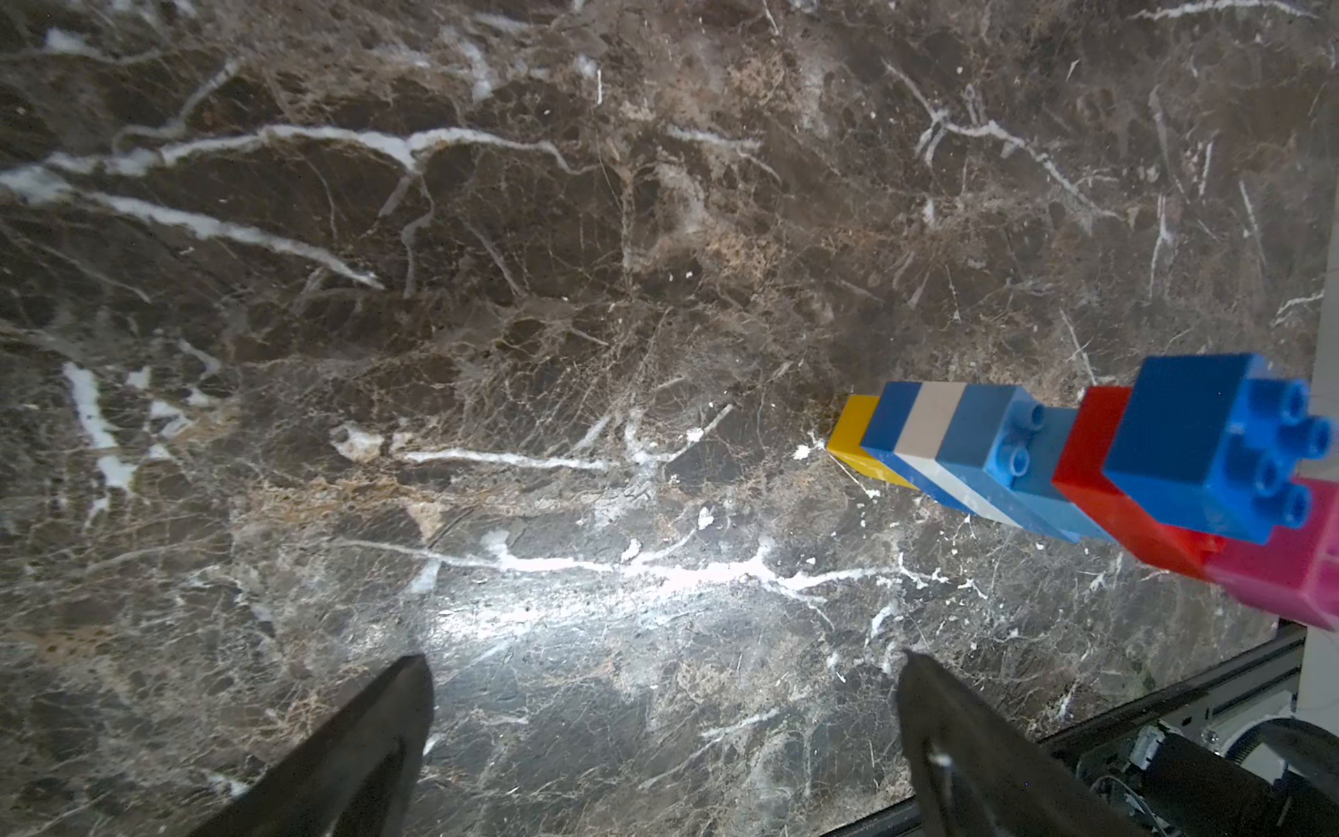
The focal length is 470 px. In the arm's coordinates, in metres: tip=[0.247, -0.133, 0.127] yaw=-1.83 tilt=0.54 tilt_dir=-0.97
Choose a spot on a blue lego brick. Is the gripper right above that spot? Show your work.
Blue lego brick: pixel (1215, 434)
Spot straight below the gripper: (564, 524)
Error right in the picture ~ 0.125 m
Error up in the picture ~ 0.046 m
Picture right, in the arm's axes = (cos(yaw), sin(yaw)) = (cos(-1.83), sin(-1.83)) = (-0.256, -0.967)
Picture up, in the arm's axes = (-sin(yaw), cos(yaw)) = (0.967, -0.256)
Move = error right * picture right + error up * picture up = 0.125 * (-0.256, -0.967) + 0.046 * (0.967, -0.256) = (0.012, -0.133) m
Target = tip + move = (0.247, -0.133) + (0.012, -0.133) = (0.259, -0.266) m
Distance to move = sqrt(0.012**2 + (-0.133)**2) = 0.134 m
Lined up (within 0.02 m)? 0.134 >= 0.02, so no
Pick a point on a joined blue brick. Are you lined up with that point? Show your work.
Joined blue brick: pixel (997, 423)
Spot straight below the gripper: (564, 524)
Error right in the picture ~ 0.137 m
Error up in the picture ~ 0.044 m
Picture right, in the arm's axes = (cos(yaw), sin(yaw)) = (cos(-1.83), sin(-1.83)) = (-0.256, -0.967)
Picture up, in the arm's axes = (-sin(yaw), cos(yaw)) = (0.967, -0.256)
Move = error right * picture right + error up * picture up = 0.137 * (-0.256, -0.967) + 0.044 * (0.967, -0.256) = (0.007, -0.144) m
Target = tip + move = (0.247, -0.133) + (0.007, -0.144) = (0.254, -0.277) m
Distance to move = sqrt(0.007**2 + (-0.144)**2) = 0.144 m
Lined up (within 0.02 m)? 0.144 >= 0.02, so no
